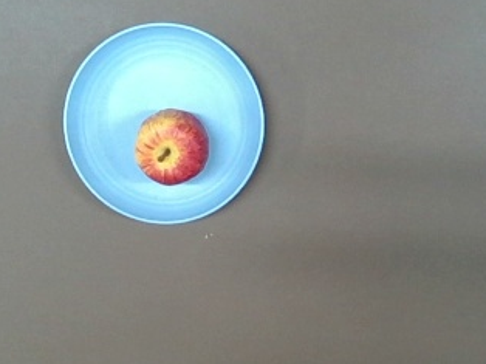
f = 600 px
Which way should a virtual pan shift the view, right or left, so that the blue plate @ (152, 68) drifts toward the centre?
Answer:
left
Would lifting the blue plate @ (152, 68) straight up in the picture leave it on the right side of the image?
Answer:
no
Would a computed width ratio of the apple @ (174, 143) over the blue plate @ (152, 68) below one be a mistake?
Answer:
no
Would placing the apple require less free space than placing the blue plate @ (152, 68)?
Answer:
yes
